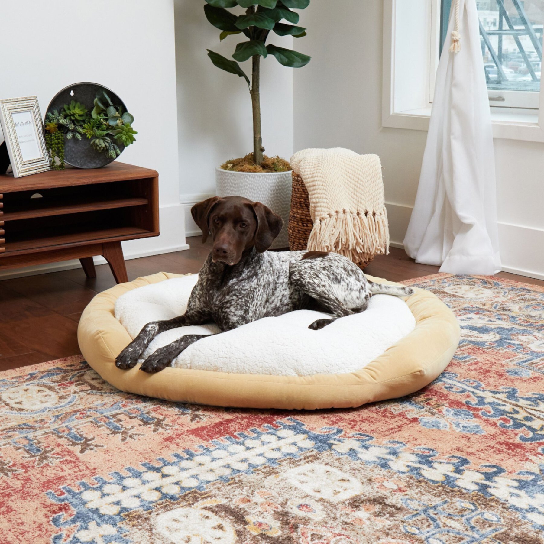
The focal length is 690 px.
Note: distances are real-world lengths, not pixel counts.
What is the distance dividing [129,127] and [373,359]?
75.2 inches

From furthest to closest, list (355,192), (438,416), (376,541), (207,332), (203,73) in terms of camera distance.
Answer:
(203,73)
(355,192)
(207,332)
(438,416)
(376,541)

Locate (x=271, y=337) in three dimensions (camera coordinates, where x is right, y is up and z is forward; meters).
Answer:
(0.00, -0.21, 2.21)

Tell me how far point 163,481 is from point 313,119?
3728 mm

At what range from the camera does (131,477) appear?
1705mm

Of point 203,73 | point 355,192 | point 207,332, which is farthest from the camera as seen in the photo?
point 203,73

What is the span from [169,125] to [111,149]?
0.81m

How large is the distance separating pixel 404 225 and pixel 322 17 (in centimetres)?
158

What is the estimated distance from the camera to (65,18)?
146 inches

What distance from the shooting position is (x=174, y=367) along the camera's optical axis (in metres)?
2.22

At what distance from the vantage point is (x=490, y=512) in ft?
5.05

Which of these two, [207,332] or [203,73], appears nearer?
[207,332]

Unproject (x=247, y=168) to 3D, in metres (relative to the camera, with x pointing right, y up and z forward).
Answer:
(-0.15, 0.63, 4.23)

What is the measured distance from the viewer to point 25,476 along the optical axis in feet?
5.65

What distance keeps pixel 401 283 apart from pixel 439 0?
1.96m

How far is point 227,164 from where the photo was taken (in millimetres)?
4379

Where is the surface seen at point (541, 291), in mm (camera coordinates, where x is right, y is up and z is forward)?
(1324, -94, 3396)

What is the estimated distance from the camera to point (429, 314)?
8.63 feet

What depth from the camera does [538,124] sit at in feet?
11.9

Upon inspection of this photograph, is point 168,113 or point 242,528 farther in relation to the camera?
point 168,113

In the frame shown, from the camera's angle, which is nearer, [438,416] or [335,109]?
[438,416]

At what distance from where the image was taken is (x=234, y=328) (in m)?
2.38

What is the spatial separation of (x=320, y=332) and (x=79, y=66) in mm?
2357
